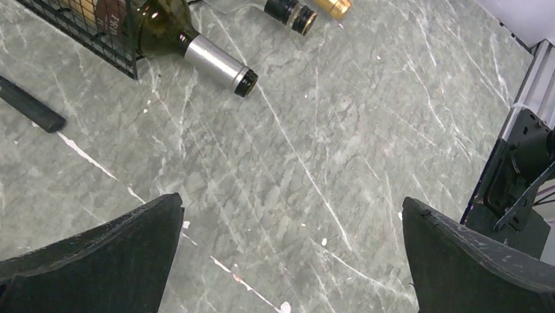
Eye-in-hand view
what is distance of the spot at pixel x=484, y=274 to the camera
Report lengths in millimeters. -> Its depth is about 78 mm.
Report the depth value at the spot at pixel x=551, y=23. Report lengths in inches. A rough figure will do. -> The camera is 25 in from the spot at pixel x=551, y=23.
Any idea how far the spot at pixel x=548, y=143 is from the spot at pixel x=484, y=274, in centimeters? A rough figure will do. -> About 49 cm.
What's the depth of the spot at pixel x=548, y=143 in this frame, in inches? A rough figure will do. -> It's about 18 in away.
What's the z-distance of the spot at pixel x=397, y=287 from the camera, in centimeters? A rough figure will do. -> About 41 cm from the camera.
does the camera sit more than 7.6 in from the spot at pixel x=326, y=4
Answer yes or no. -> yes
